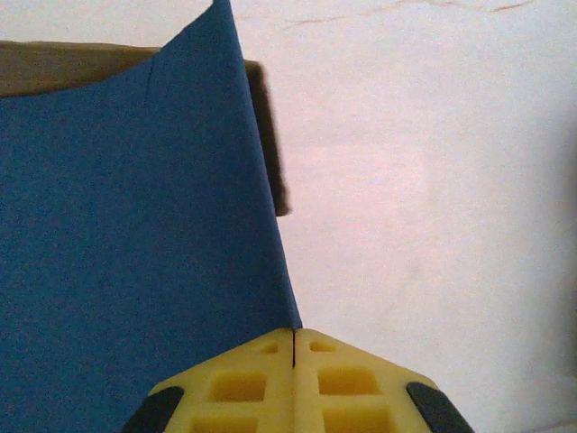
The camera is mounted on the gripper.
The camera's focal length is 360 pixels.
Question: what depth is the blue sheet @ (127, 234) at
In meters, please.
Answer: I'd estimate 0.165 meters.

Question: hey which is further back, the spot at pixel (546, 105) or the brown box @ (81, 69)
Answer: The spot at pixel (546, 105) is further away.

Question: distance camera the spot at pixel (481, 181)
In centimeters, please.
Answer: It's about 22.9 centimeters away.

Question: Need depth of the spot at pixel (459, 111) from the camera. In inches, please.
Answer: I'd say 8.8 inches.

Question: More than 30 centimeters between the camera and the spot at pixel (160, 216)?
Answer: No.

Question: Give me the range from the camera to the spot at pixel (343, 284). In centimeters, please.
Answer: Roughly 20.8 centimeters from the viewpoint.

